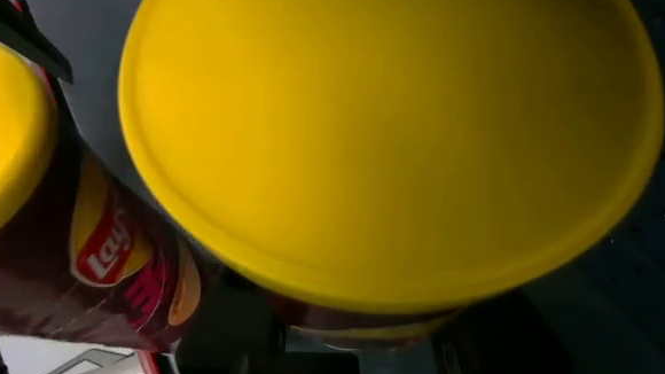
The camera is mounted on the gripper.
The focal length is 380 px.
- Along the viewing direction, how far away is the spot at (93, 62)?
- about 36.0 centimeters
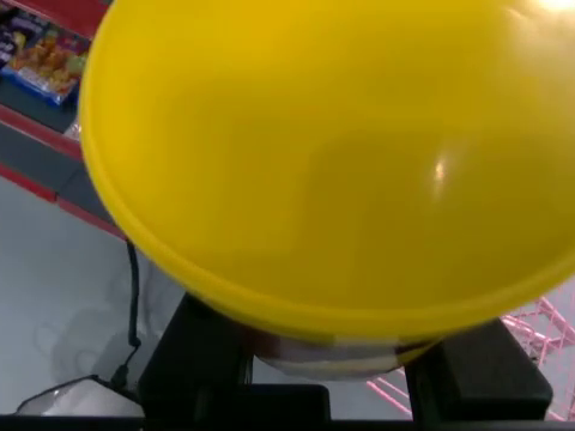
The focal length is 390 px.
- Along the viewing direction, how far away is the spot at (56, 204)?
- about 118.0 centimeters
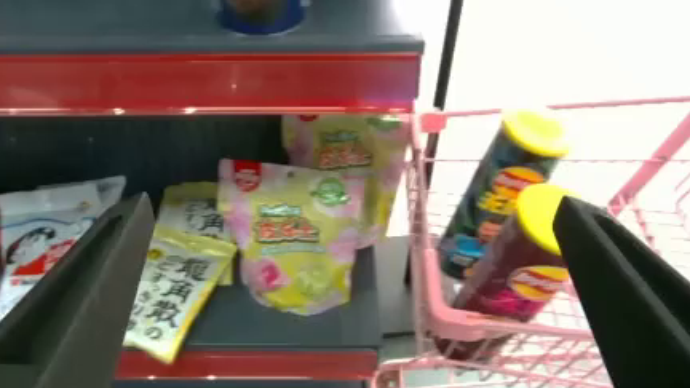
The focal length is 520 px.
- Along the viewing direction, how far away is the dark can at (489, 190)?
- about 51.7 centimeters
